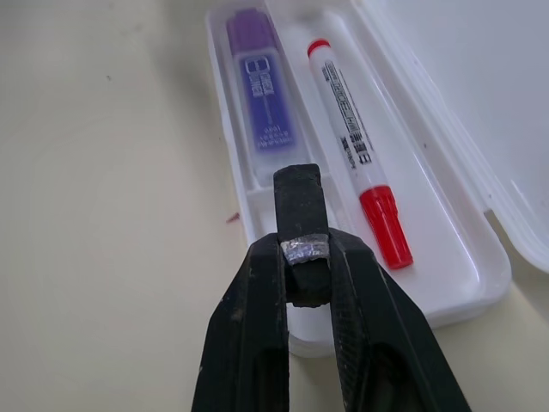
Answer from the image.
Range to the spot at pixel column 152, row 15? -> The depth is 22.2 cm.
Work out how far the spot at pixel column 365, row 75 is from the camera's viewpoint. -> The depth is 18.6 cm.
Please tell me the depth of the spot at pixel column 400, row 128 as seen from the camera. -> About 16.8 cm.
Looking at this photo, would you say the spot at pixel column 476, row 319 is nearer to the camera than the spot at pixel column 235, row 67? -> Yep.
